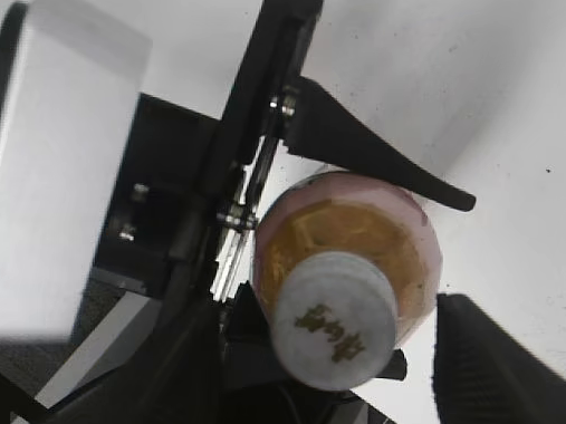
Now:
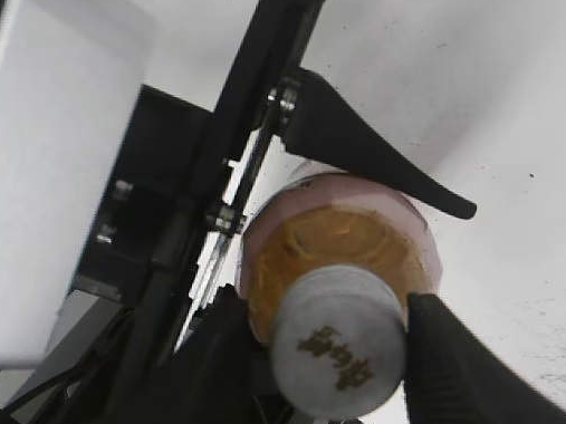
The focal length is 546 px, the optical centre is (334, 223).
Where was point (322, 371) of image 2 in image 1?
[317, 344]
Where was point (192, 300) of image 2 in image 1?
[213, 294]
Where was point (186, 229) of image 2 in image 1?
[200, 226]
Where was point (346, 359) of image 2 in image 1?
[339, 334]
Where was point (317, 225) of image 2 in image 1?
[317, 220]
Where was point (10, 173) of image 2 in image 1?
[33, 174]
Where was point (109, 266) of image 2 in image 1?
[133, 263]
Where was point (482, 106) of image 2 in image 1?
[495, 105]
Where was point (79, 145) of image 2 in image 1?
[89, 149]
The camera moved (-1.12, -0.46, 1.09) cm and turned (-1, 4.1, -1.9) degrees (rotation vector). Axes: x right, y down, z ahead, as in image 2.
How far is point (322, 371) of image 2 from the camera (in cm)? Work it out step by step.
Match in image 1: (317, 344)
Lens distortion: small
With the camera's turn undone = (317, 344) rotated by (1, -4.1, 1.9) degrees = (274, 333)
Parallax in x = 274 − 322 = -48 px
Pixels from centre = 274 − 334 = -60 px
Depth = (focal length × move right − pixels from centre × move ahead) ÷ parallax = (546 × (-1.12) − (-60) × 1.09) ÷ (-48) = (-611.52 − (-65.4)) ÷ (-48) = -546.12 ÷ (-48) = 11.4 cm
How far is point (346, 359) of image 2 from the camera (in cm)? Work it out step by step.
Match in image 1: (339, 334)
Lens distortion: small
With the camera's turn undone = (339, 334) rotated by (1, -4.1, 1.9) degrees = (296, 324)
Parallax in x = 296 − 346 = -50 px
Pixels from centre = 296 − 334 = -38 px
Depth = (focal length × move right − pixels from centre × move ahead) ÷ parallax = (546 × (-1.12) − (-38) × 1.09) ÷ (-50) = (-611.52 − (-41.42)) ÷ (-50) = -570.1 ÷ (-50) = 11.4 cm
